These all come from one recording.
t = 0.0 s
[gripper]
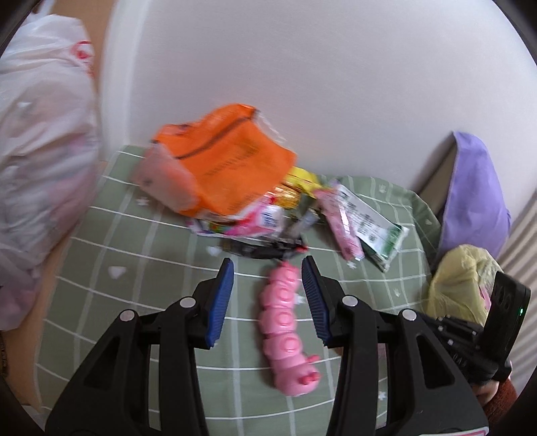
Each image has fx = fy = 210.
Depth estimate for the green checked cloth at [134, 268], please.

~0.159 m.

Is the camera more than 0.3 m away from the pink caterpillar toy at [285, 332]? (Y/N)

N.

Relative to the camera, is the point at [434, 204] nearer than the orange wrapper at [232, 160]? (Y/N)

N.

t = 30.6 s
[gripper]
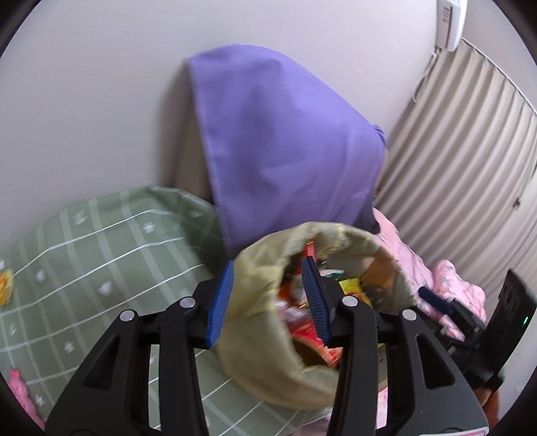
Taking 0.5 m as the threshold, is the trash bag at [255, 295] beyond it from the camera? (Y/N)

N.

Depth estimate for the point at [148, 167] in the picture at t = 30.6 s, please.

~0.263 m.

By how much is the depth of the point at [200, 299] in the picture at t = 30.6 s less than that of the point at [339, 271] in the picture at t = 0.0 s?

0.171 m.

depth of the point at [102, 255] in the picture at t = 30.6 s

~0.183 m.

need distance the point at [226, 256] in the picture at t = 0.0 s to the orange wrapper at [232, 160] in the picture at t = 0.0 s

~0.096 m.

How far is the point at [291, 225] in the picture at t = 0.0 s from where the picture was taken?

~0.260 m.

